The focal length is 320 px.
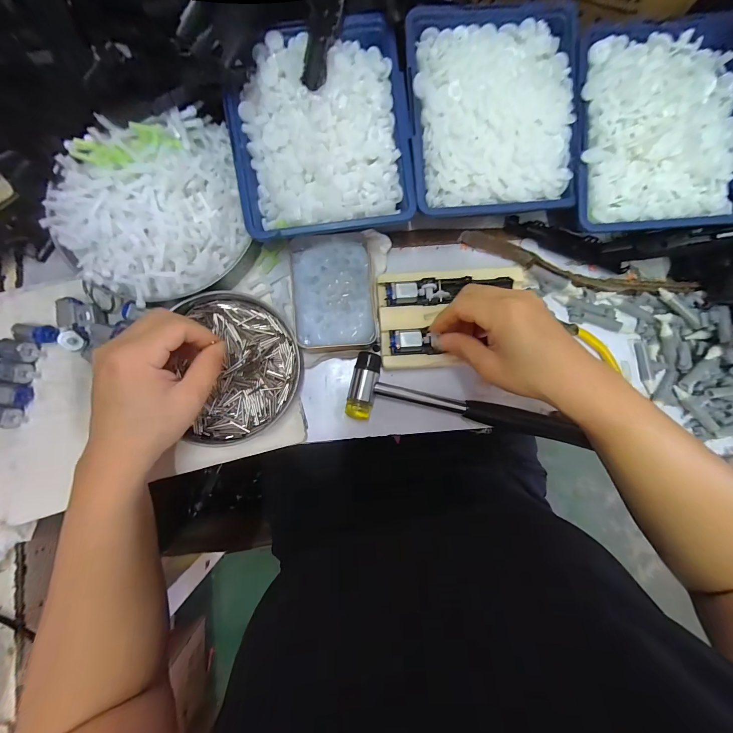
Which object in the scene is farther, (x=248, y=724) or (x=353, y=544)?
(x=353, y=544)

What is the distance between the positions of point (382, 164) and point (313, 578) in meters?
0.41

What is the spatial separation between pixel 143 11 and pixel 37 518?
1.439 ft

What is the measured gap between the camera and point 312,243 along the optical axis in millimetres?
302

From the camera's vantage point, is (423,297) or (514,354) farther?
(423,297)

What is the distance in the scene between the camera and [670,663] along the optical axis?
9.40 inches

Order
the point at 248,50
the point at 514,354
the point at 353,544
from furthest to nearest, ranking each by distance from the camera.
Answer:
the point at 353,544
the point at 248,50
the point at 514,354

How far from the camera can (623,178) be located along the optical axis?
0.882 feet

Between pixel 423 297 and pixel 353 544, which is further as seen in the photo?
pixel 353 544

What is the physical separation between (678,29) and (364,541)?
1.843 ft

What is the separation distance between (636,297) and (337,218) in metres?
0.29

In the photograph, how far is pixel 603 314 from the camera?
0.32 metres

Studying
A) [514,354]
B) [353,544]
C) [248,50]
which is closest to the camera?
[514,354]

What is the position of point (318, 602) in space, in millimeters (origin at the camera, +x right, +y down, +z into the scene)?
(-52, 253, 343)

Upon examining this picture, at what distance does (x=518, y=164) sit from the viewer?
266 mm

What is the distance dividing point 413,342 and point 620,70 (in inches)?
10.60

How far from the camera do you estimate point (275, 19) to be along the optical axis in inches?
10.01

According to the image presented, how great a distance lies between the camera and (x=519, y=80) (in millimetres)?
258

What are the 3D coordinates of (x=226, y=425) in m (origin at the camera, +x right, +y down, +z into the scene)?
(-0.126, 0.053, 0.290)

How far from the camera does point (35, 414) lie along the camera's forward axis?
0.29 meters

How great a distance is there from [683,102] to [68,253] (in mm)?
503

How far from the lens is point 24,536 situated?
0.941ft

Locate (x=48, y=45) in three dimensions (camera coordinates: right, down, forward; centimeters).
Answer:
(-23.9, -24.1, 24.0)
